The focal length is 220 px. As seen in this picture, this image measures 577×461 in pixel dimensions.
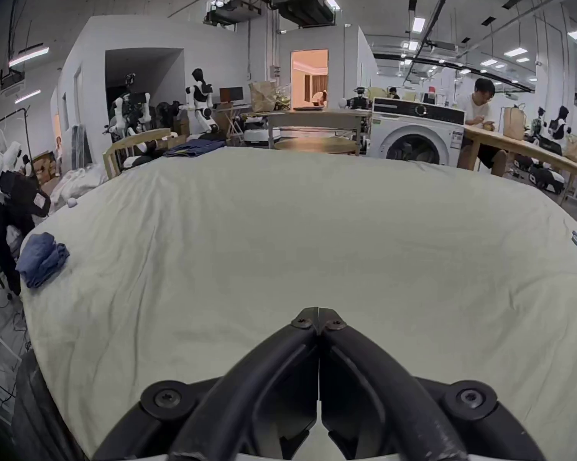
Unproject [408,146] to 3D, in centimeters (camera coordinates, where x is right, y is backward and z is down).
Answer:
(72.9, -113.5, -51.7)

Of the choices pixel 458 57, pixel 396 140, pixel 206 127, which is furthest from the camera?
pixel 458 57

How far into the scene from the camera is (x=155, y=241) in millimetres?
393

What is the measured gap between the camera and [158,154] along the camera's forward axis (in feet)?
8.37

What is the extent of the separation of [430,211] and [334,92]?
6075mm

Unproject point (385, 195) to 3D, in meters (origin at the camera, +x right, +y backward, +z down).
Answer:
(0.249, -0.517, -0.090)

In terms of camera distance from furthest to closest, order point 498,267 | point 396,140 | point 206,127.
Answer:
point 206,127, point 396,140, point 498,267

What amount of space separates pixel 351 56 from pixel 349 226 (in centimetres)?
628.8

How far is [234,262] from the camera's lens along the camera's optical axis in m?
0.34

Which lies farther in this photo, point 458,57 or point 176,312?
point 458,57

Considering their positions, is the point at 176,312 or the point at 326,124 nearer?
the point at 176,312

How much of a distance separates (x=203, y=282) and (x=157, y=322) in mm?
90

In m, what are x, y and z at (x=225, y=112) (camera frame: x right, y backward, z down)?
(-1.445, -4.179, -2.504)

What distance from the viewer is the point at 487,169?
4.964ft

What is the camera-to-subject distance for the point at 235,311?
0.847 ft

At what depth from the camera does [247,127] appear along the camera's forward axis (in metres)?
3.83

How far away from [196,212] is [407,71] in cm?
831.0

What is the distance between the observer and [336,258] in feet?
1.08

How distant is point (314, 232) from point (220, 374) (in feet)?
0.91

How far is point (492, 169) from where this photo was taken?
1372 millimetres

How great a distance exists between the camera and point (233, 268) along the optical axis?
324 millimetres

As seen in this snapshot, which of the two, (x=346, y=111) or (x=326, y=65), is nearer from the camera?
(x=346, y=111)

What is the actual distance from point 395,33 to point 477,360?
28.840 ft
